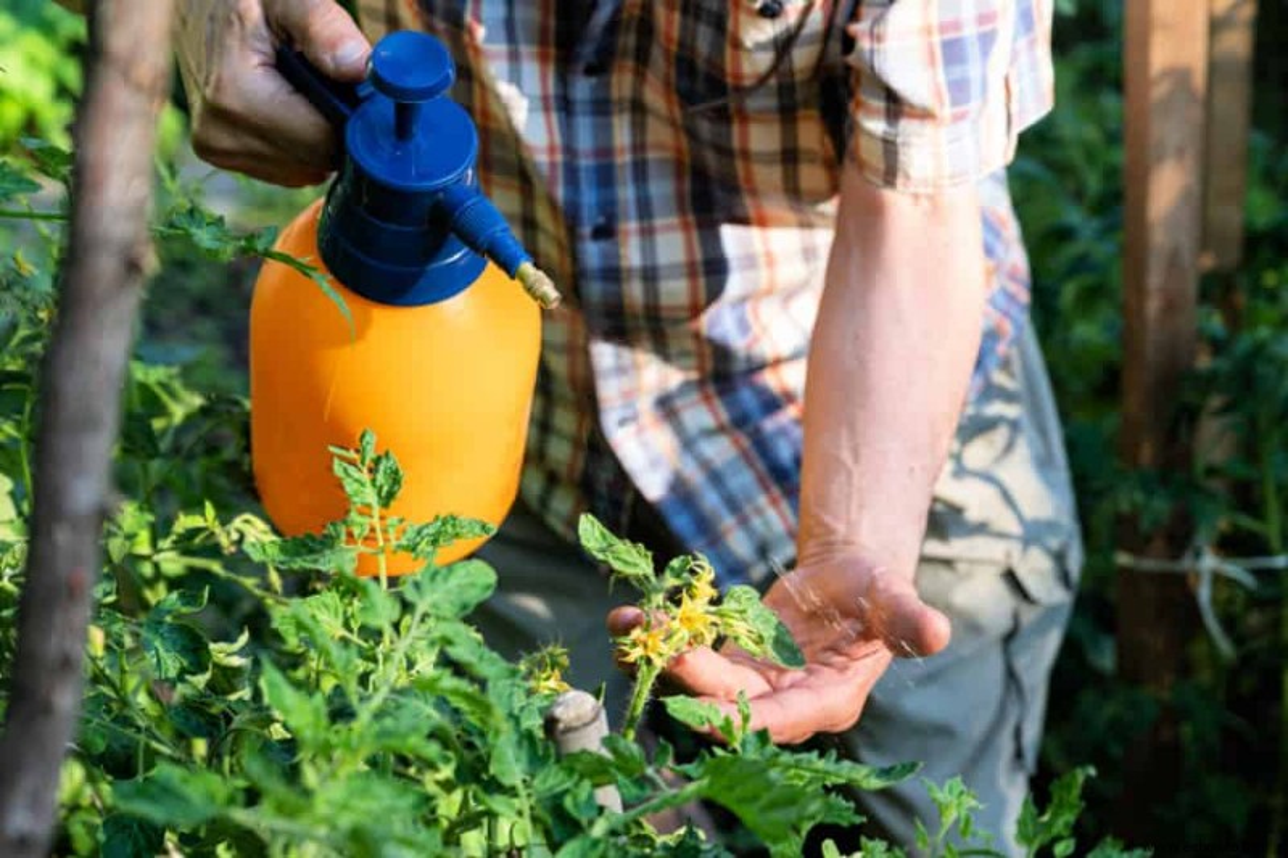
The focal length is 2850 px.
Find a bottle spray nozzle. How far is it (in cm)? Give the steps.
Position in the image: (409, 179)
Opposite edges: (374, 50), (454, 292)
Apparent size = √((454 − 374)² + (292 − 50)²) = 255 px
True size ≈ 13.9 cm
Depth = focal length × true size ÷ apparent size = 2850 × 13.9 ÷ 255 = 155.4 cm
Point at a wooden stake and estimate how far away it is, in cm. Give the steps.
Position in the image: (582, 734)
Opposite edges: (564, 693), (615, 812)
Apparent size = √((615 − 564)² + (812 − 693)²) = 129 px
True size ≈ 6.0 cm
Depth = focal length × true size ÷ apparent size = 2850 × 6.0 ÷ 129 = 132.6 cm
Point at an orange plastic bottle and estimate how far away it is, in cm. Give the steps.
Position in the image: (401, 313)
Opposite edges: (387, 564), (406, 33)
Apparent size = √((406 − 387)² + (564 − 33)²) = 531 px
True size ≈ 29.9 cm
Depth = focal length × true size ÷ apparent size = 2850 × 29.9 ÷ 531 = 160.5 cm
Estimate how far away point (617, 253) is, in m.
2.00
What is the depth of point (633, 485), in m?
2.06
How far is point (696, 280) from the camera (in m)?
2.02
